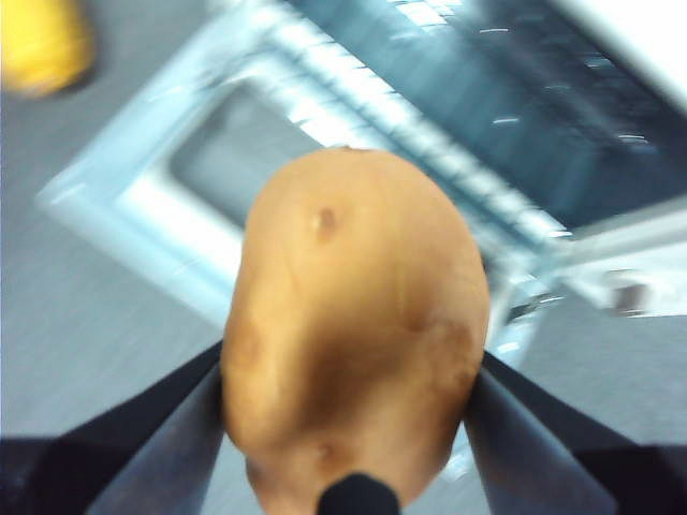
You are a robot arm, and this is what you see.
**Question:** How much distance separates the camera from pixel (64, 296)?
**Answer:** Estimated at 0.299 m.

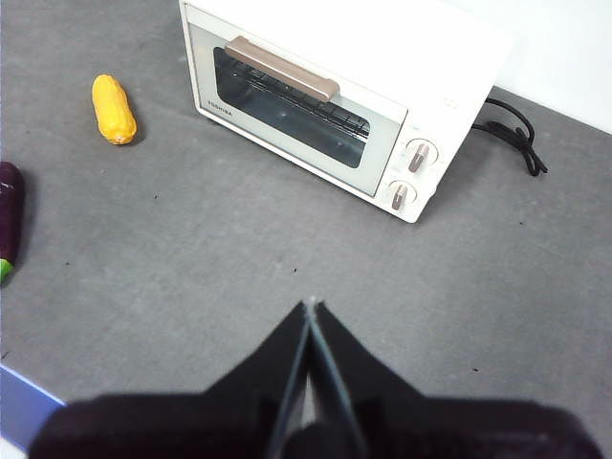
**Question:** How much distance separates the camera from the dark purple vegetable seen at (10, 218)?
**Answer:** Estimated at 0.516 m.

